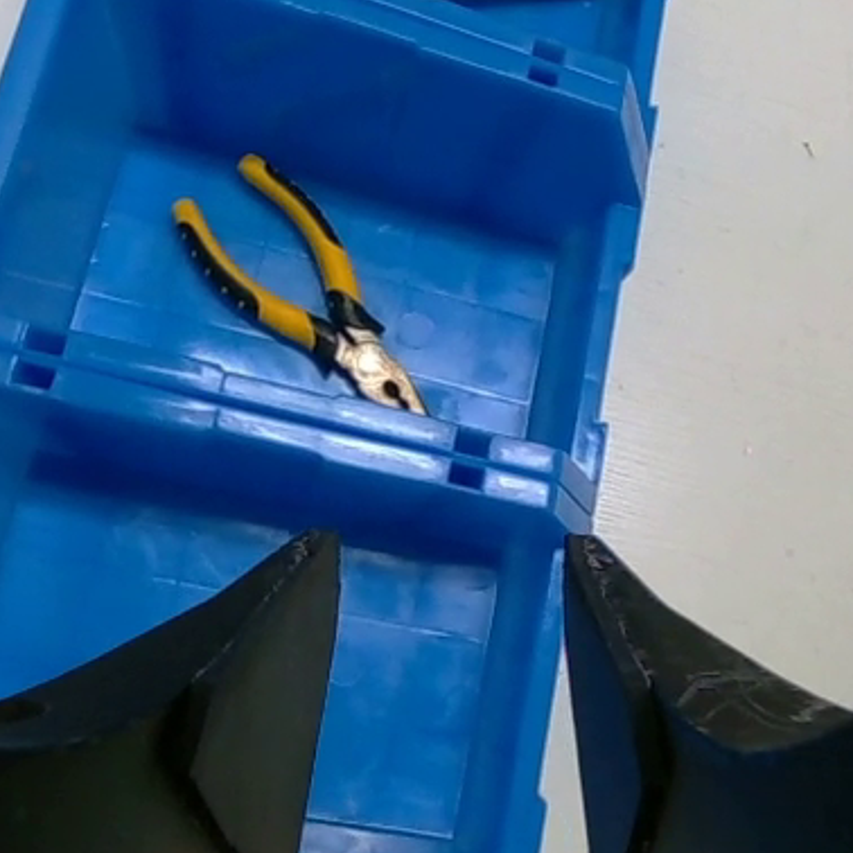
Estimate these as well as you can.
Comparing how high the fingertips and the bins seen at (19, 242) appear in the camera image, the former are lower.
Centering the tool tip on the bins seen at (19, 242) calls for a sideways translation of 151 mm to the left.
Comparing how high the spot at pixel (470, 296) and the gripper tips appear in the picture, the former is higher.
